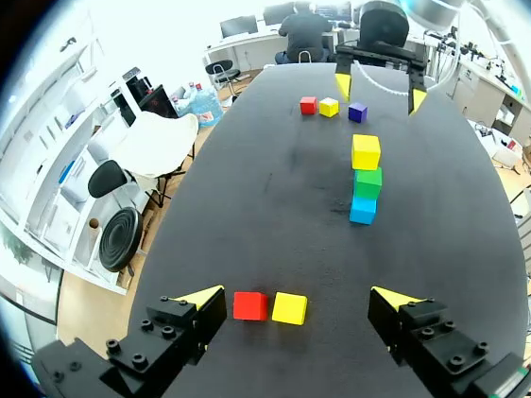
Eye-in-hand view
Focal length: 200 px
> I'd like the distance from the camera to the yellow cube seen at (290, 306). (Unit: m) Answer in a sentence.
From where the picture was taken, the yellow cube seen at (290, 306) is about 0.191 meters away.
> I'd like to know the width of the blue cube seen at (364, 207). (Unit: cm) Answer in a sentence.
The width of the blue cube seen at (364, 207) is 3.0 centimeters.
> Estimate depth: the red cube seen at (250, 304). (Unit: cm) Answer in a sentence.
The red cube seen at (250, 304) has a depth from the camera of 19.4 centimeters.
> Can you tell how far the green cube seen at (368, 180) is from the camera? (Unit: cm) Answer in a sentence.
The green cube seen at (368, 180) appears at a camera distance of 21.8 centimeters.
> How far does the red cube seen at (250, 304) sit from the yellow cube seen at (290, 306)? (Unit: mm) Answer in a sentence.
A string stretched from the yellow cube seen at (290, 306) to the red cube seen at (250, 304) would measure 43 millimeters.
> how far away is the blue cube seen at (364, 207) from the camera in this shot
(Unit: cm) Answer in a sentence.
Relative to the camera, the blue cube seen at (364, 207) sits at a depth of 23.4 centimeters.
